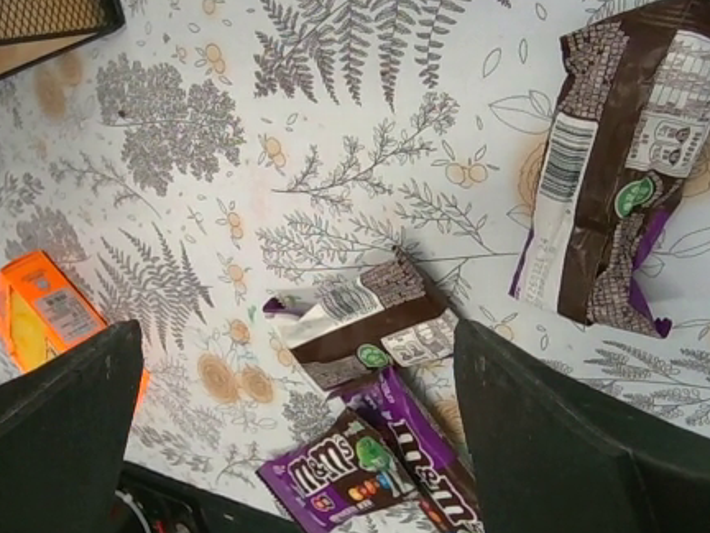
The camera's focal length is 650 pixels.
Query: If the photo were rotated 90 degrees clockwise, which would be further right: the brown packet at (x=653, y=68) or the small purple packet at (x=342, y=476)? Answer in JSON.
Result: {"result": "the brown packet"}
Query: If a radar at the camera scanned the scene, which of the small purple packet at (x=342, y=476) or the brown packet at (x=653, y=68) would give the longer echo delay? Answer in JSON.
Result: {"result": "the small purple packet"}
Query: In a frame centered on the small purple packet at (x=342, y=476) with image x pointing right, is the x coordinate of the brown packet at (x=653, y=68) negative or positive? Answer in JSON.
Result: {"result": "positive"}
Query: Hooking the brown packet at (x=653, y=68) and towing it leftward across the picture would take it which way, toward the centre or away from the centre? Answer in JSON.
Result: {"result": "toward the centre"}
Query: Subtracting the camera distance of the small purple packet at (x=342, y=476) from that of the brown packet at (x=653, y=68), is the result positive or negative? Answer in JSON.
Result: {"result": "negative"}
